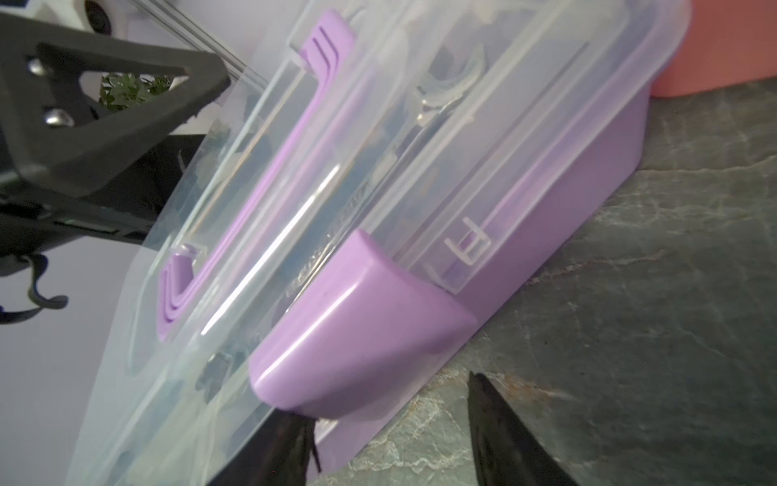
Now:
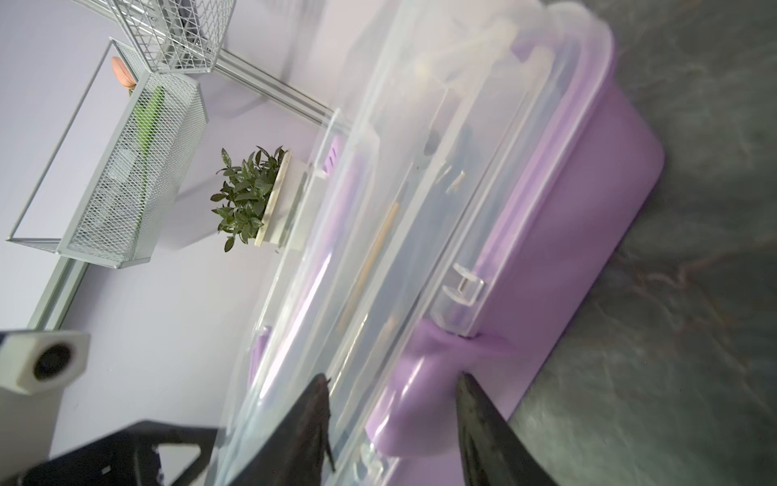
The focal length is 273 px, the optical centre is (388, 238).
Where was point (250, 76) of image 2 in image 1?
out of view
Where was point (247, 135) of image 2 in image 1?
hidden
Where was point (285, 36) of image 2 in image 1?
out of view
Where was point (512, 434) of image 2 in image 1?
on the gripper
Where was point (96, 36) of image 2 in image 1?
out of view
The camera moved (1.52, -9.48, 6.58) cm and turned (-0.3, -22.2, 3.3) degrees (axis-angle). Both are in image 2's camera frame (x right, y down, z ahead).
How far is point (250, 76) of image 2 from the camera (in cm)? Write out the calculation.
Match in image 1: out of view, so can't triangulate
Depth ~ 56.6 cm
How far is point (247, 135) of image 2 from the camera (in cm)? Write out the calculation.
Match in image 1: hidden, so can't triangulate
Depth ~ 57.0 cm
